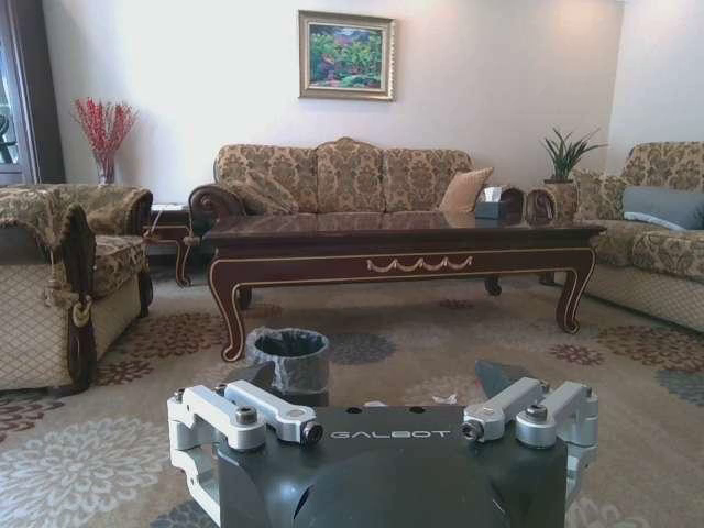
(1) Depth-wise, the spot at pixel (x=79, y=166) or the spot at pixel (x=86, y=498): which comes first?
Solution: spot at pixel (x=86, y=498)
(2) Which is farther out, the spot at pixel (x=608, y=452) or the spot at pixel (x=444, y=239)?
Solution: spot at pixel (x=444, y=239)
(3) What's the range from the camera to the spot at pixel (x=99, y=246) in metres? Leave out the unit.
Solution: 1.7
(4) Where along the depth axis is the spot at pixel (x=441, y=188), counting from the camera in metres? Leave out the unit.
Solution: 3.6
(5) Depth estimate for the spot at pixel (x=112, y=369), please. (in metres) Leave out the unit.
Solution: 1.7
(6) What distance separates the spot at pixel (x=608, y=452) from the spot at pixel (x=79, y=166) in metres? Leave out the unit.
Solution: 3.8
